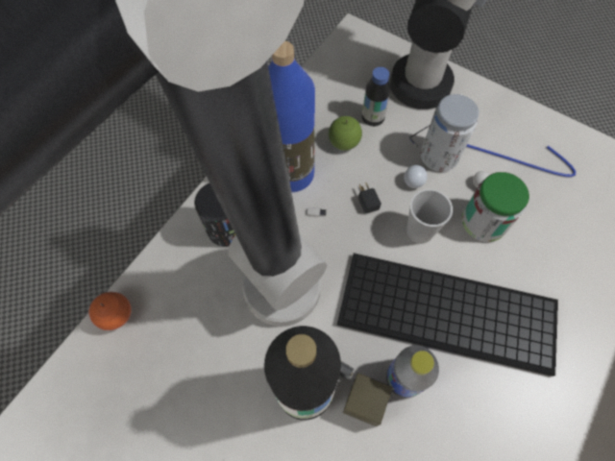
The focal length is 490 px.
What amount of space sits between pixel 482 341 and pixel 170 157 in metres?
1.235

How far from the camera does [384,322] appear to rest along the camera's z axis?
0.800 meters

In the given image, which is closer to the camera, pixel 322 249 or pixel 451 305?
pixel 451 305

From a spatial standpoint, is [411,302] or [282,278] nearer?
[282,278]

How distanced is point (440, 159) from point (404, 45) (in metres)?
0.334

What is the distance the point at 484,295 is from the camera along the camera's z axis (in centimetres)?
81.7

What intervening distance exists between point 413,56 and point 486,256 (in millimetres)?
405

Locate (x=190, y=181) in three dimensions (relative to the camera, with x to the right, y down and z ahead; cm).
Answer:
(-38.1, -15.8, 163.5)

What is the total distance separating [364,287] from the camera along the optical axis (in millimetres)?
825

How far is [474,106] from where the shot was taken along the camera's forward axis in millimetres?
828

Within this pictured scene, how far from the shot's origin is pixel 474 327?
31.36 inches

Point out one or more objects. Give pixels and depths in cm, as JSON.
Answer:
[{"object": "bottle", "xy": [412, 372], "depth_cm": 66.8}, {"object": "keyboard", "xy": [451, 314], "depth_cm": 80.4}]

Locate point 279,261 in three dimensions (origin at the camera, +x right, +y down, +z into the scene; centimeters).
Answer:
(-3.5, 3.9, 62.1)

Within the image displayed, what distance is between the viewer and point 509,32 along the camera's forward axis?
6.296ft

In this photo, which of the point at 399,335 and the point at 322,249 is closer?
the point at 399,335

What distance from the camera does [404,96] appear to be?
988 millimetres

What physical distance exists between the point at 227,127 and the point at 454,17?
1.981 feet

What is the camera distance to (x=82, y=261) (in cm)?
151.9
